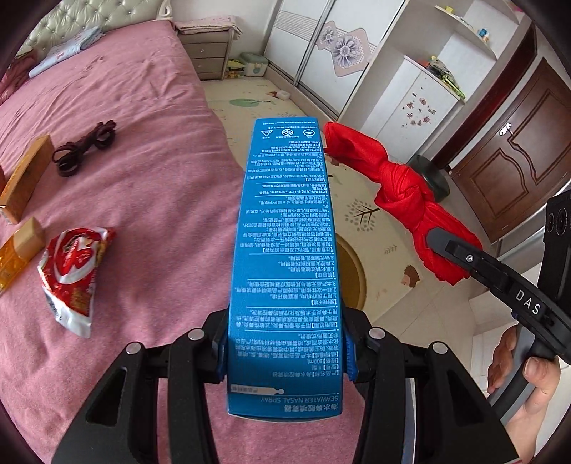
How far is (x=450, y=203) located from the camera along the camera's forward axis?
5.064ft

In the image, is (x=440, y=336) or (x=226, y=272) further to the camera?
(x=440, y=336)

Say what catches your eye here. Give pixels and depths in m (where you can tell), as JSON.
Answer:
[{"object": "long blue nasal spray box", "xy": [289, 250], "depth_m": 0.093}, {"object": "red-and-white snack bag", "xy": [71, 275]}, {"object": "tan box", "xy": [25, 175]}, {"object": "amber bottle", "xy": [18, 253]}, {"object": "pink bed", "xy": [136, 200], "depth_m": 0.175}]

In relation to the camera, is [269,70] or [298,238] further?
[269,70]

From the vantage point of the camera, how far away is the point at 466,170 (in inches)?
64.68

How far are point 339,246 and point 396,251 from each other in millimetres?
588

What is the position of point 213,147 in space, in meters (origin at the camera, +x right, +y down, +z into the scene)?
(-0.093, -0.116, 0.253)

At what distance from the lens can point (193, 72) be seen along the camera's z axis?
0.38 metres

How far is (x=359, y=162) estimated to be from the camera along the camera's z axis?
0.520 feet

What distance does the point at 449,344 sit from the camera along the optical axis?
2.798ft

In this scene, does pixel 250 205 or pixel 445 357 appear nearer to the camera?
pixel 445 357

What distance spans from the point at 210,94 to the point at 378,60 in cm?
107.8

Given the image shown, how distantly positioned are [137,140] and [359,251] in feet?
2.89

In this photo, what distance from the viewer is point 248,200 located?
10.6cm

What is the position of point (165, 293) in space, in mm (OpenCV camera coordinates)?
(-94, 42, 148)

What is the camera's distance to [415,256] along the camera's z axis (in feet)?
3.35

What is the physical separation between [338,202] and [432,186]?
61.0 cm

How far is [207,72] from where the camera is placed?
1.22 metres
